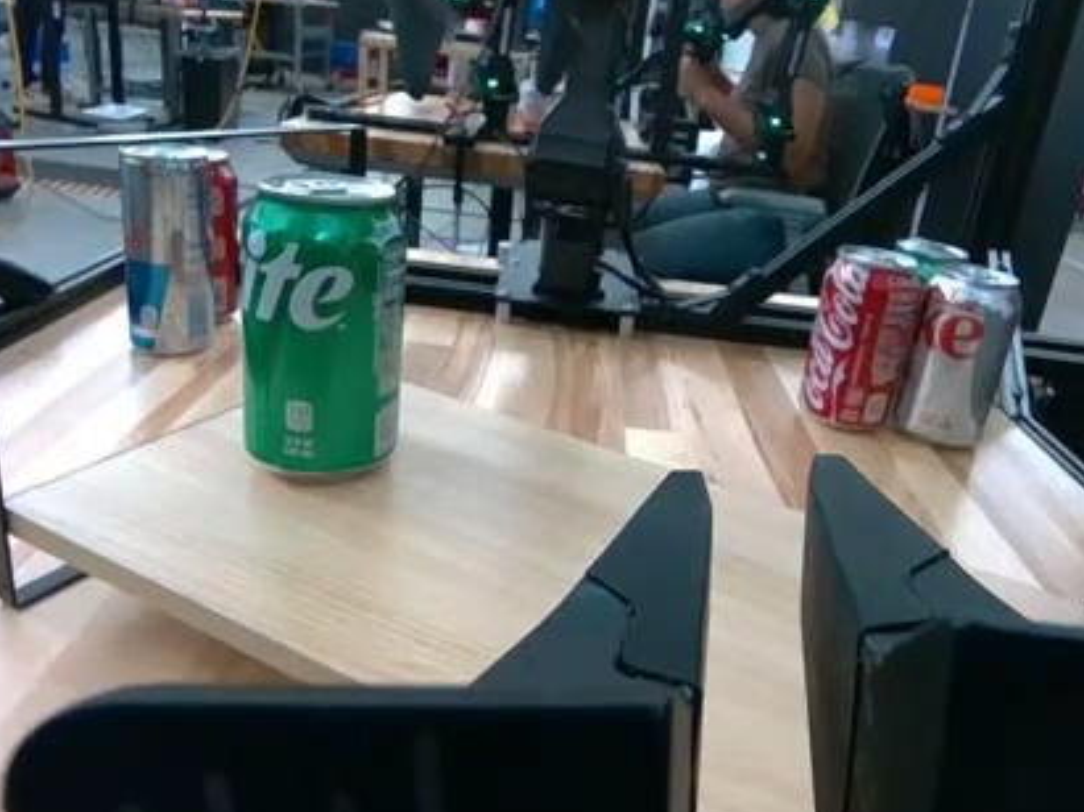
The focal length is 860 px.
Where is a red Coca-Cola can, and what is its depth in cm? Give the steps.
Pixel: (874, 291)
Opposite edges: (834, 425), (886, 251)
Size in the image = √((886 - 834)² + (425 - 251)²) = 182 px
Real size ≈ 13.0 cm
Depth = focal length × real size / size in the image = 860 × 13.0 / 182 = 61.4 cm
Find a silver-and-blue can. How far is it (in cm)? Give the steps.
Pixel: (164, 183)
Opposite edges: (167, 146), (167, 354)
Size in the image = 354 - 146 = 208 px
Real size ≈ 14.0 cm
Depth = focal length × real size / size in the image = 860 × 14.0 / 208 = 57.9 cm
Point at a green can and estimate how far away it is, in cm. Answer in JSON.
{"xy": [323, 241], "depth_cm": 33.3}
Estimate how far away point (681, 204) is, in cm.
222.2
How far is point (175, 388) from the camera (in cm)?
54.1
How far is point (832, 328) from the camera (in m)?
0.611
